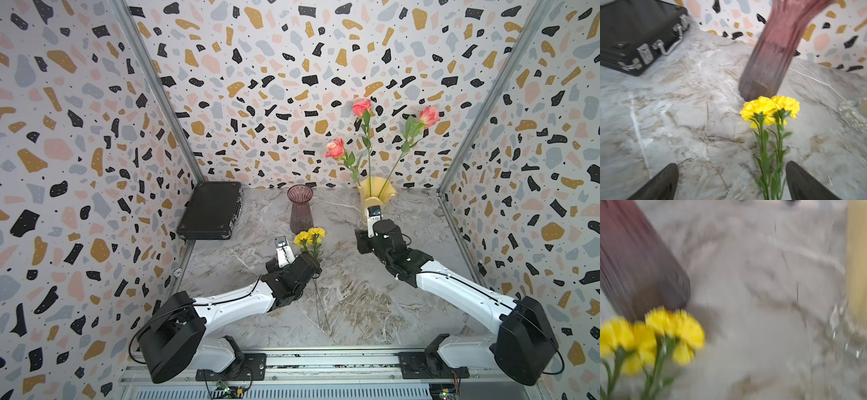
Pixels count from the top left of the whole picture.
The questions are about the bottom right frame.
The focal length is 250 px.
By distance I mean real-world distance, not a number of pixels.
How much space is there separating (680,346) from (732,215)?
0.261 m

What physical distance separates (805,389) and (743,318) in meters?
0.122

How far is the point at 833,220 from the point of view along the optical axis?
16.76 inches

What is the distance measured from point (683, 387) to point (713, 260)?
0.628ft

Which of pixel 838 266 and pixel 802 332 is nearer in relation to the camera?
pixel 802 332

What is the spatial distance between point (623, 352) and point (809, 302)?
0.789 ft

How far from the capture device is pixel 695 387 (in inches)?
12.34

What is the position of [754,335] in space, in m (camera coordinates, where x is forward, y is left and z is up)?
(0.335, -0.030, -0.044)

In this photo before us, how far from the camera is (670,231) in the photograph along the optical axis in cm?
47.7

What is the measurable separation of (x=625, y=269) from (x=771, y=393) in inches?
8.27

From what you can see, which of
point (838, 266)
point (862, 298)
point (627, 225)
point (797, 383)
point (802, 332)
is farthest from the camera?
point (838, 266)

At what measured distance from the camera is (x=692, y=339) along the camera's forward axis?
1.029 ft

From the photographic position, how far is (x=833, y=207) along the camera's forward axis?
1.538 ft

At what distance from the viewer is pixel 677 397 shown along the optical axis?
31.1 cm

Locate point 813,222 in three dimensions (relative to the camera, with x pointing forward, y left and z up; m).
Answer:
(0.430, -0.143, 0.128)

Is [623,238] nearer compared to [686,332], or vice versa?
[623,238]

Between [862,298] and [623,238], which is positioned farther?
[623,238]

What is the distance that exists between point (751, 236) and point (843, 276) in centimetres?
16.7

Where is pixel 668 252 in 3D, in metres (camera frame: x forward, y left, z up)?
(0.328, 0.077, 0.055)

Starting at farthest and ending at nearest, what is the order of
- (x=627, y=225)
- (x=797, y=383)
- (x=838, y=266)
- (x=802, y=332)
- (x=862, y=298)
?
(x=838, y=266), (x=802, y=332), (x=797, y=383), (x=627, y=225), (x=862, y=298)

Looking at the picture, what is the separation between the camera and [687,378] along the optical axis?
32.2 cm

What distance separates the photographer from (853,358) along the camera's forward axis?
0.956 ft

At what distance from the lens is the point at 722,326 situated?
0.351m
